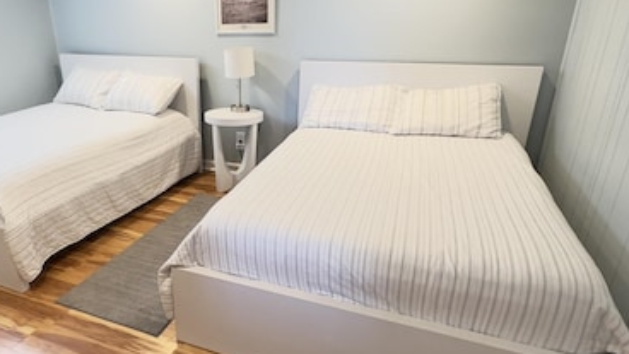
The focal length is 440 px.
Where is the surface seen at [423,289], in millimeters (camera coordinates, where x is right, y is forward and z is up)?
(332, 1526, -369)

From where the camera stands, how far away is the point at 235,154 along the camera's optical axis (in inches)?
145

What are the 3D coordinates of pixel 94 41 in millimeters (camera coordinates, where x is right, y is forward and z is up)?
(-1998, 3647, 1232)

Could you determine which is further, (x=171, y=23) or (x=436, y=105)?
(x=171, y=23)

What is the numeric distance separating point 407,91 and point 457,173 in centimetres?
94

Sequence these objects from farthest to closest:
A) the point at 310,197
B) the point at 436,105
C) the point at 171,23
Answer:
the point at 171,23
the point at 436,105
the point at 310,197

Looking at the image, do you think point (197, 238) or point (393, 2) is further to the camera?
point (393, 2)

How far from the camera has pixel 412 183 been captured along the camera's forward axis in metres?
2.10

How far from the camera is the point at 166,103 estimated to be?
331 cm

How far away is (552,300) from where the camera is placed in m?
1.47

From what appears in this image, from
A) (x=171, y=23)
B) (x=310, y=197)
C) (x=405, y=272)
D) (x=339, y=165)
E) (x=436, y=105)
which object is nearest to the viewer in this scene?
(x=405, y=272)

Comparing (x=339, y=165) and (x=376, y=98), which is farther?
(x=376, y=98)

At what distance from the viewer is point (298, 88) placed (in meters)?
3.35

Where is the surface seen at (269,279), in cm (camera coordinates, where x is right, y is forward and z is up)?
(-18, 165, -39)

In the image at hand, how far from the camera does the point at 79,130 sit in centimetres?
273

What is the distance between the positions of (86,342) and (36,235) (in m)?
0.68

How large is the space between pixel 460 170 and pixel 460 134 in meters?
0.59

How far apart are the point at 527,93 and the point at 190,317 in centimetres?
243

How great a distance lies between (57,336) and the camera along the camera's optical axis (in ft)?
5.84

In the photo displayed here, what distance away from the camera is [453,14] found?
9.87ft

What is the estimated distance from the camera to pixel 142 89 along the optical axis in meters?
3.28

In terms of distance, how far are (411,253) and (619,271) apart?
83 cm

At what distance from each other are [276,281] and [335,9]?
2.18m
